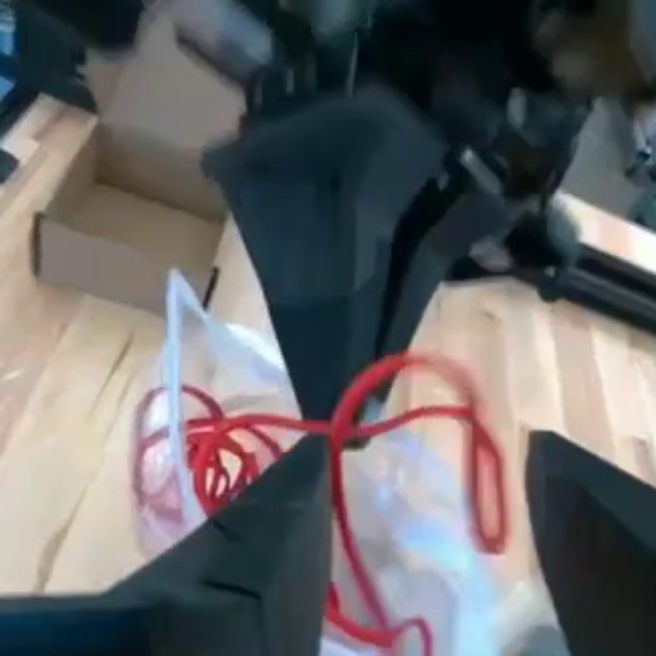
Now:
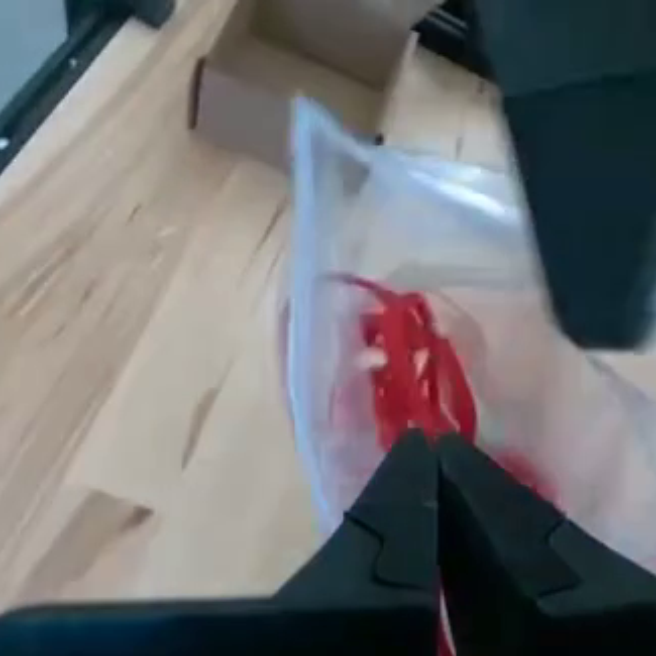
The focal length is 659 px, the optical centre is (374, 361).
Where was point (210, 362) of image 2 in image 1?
[60, 497]
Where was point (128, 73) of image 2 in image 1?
out of view
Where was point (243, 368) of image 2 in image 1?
[94, 499]
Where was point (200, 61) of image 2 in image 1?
[38, 216]
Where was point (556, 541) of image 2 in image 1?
on the gripper
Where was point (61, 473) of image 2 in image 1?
out of view
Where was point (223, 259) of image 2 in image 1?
[71, 395]
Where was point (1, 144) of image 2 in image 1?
out of view
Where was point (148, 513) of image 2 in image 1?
out of view
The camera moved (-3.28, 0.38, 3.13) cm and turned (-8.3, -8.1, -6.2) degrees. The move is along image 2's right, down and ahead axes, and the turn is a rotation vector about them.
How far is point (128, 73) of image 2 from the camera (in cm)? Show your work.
In image 1: out of view, so can't triangulate
Depth: about 37.9 cm
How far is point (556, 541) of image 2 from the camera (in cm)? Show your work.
In image 1: it moves with the camera, so can't triangulate
Depth: about 7.0 cm
